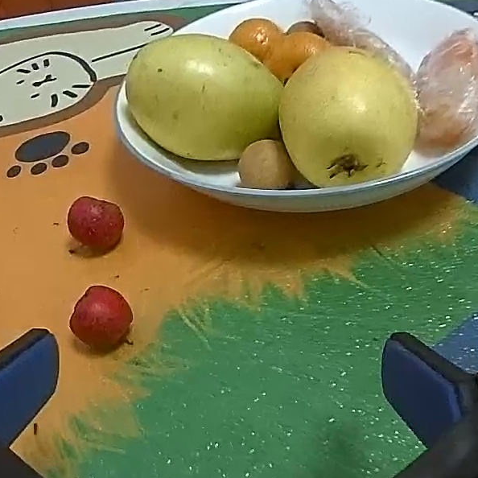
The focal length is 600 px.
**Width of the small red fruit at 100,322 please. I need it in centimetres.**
My estimate is 2.3 cm.

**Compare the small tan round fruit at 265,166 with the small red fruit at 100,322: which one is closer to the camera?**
The small red fruit is nearer.

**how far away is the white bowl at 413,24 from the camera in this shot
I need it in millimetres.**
339 mm, roughly.

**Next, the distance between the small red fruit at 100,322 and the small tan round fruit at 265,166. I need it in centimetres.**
Around 9.7 cm, point to point.

